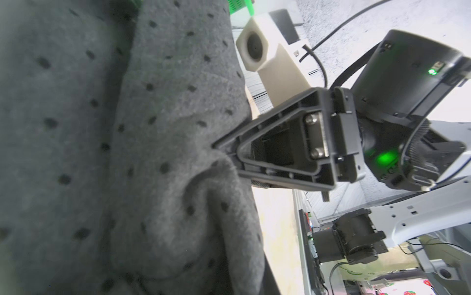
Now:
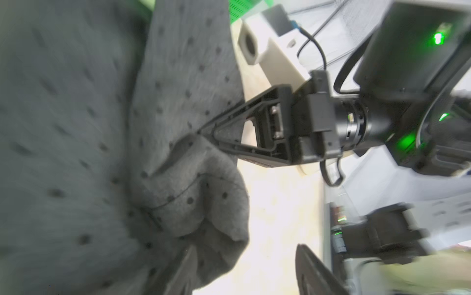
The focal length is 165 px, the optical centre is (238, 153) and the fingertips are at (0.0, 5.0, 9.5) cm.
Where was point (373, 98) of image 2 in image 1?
[365, 118]
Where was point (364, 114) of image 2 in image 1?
[361, 133]
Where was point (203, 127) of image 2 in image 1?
[219, 142]
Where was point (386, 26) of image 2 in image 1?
[385, 51]
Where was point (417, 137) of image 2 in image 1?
[401, 158]
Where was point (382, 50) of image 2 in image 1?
[379, 74]
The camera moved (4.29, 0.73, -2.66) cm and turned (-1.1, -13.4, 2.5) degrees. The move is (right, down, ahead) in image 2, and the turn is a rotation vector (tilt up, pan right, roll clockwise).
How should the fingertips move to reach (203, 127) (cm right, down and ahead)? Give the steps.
In image 1: (219, 142)
Lens distortion: small
Corrected for the turn = (219, 142) rotated by (1.1, 13.4, -2.5) degrees = (257, 139)
Shift in x = 257 − 203 = 54 px
Pixels from centre = 257 − 238 = 19 px
Depth = (focal length × move right − pixels from centre × move ahead) ÷ shift = (165 × 4.29 − 19 × (-2.66)) ÷ 54 = (707.85 − (-50.54)) ÷ 54 = 758.39 ÷ 54 = 14.0 cm
Right of the camera = (x − centre x) × depth ÷ focal length = (203 − 238) × 14.0 ÷ 165 = -3.0 cm
Down from the camera = (y − centre y) × depth ÷ focal length = (127 − 153) × 14.0 ÷ 165 = -2.2 cm
From the fingertips = (right, down, depth) − fingertips = (-3.0, -2.2, 14.0) − (0.0, 5.0, 9.5) = (-3.0, -7.2, 4.5) cm
Between the fingers? no
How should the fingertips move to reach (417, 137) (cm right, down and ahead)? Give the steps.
In image 1: (401, 158)
Lens distortion: small
Corrected for the turn = (401, 158) rotated by (1.1, 13.4, -2.5) degrees = (503, 145)
Shift in x = 503 − 417 = 86 px
Pixels from centre = 503 − 238 = 265 px
Depth = (focal length × move right − pixels from centre × move ahead) ÷ shift = (165 × 4.29 − 265 × (-2.66)) ÷ 86 = (707.85 − (-704.9)) ÷ 86 = 1412.75 ÷ 86 = 16.4 cm
Right of the camera = (x − centre x) × depth ÷ focal length = (417 − 238) × 16.4 ÷ 165 = 17.8 cm
Down from the camera = (y − centre y) × depth ÷ focal length = (137 − 153) × 16.4 ÷ 165 = -1.6 cm
From the fingertips = (right, down, depth) − fingertips = (17.8, -1.6, 16.4) − (0.0, 5.0, 9.5) = (17.8, -6.6, 6.9) cm
Between the fingers? no
